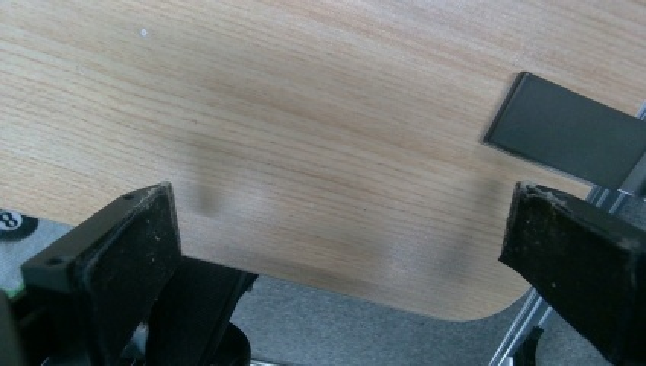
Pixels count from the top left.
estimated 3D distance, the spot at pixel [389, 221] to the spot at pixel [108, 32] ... 9.6 cm.
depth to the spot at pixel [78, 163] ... 10.0 cm.
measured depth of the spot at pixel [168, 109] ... 9.4 cm.
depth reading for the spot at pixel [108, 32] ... 8.8 cm.
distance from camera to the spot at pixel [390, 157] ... 9.8 cm.
